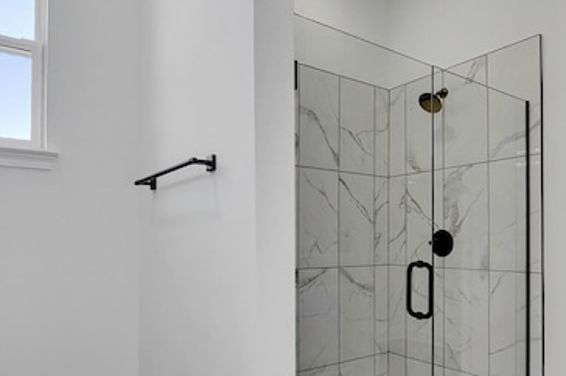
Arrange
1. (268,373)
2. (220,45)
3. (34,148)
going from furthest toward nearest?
(34,148), (220,45), (268,373)

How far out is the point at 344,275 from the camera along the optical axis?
7.74 feet

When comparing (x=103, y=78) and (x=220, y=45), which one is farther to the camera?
(x=103, y=78)

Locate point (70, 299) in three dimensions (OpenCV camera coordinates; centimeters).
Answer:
(-93, 50, 217)

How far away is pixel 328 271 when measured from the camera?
2.32 meters

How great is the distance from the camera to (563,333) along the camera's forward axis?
2.09m

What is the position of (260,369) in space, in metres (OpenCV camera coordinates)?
(-0.06, 0.51, 1.31)

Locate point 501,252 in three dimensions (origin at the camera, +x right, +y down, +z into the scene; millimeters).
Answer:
(1119, 328, 2284)

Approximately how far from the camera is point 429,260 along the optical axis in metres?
2.19

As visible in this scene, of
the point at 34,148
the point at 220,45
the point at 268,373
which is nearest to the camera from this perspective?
the point at 268,373

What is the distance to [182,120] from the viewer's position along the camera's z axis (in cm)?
191

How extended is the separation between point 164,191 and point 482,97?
162 centimetres

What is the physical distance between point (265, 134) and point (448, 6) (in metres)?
2.05

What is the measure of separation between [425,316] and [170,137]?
1384mm

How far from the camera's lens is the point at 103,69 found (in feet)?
7.77

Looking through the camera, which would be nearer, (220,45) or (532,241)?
(220,45)

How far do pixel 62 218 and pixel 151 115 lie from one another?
596 mm

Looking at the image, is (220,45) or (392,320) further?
(392,320)

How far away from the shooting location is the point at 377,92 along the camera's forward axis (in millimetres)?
2415

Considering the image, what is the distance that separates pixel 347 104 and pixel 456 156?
1.95 feet

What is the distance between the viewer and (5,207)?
2094 mm

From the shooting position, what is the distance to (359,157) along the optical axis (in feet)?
7.82

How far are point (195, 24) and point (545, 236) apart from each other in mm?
1867
